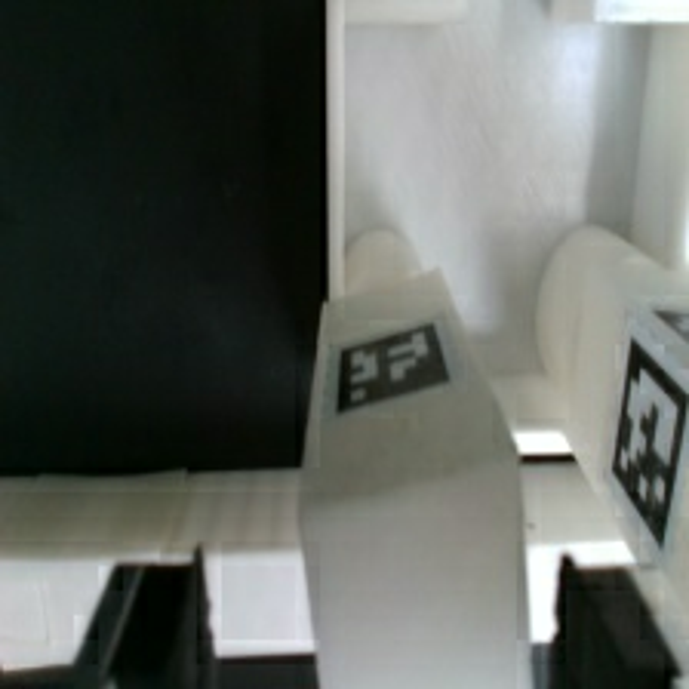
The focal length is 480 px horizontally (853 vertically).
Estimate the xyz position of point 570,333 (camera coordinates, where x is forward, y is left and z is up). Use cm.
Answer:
(14.2, -6.4, 0.1)

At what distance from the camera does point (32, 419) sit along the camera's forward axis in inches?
6.47

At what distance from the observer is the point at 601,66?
14.8 centimetres

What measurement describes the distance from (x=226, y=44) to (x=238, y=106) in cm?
1.0

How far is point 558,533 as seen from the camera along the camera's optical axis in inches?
5.91

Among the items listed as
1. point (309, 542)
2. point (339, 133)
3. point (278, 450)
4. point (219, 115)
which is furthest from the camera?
point (278, 450)

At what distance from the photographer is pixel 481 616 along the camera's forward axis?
6.7 centimetres

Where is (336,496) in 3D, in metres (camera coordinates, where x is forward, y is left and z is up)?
(0.065, 0.002, -0.012)

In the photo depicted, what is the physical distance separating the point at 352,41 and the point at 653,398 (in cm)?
9.5

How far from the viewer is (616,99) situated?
0.150m

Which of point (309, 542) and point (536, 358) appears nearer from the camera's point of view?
point (309, 542)

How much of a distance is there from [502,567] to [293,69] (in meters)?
0.110

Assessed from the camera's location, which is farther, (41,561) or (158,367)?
(158,367)

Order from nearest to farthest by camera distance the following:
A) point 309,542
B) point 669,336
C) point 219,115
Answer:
point 309,542 → point 669,336 → point 219,115

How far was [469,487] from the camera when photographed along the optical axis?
6.3cm

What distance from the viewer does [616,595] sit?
0.074m

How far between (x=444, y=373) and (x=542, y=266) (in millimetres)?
88

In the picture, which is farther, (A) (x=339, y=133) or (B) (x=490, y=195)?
(B) (x=490, y=195)

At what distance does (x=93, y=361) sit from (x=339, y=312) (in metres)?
0.094

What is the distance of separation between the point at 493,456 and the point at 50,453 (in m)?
0.159

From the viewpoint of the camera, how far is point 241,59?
0.146 meters

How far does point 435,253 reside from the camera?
156mm

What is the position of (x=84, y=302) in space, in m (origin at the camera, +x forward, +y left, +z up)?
(0.158, 0.086, 0.007)
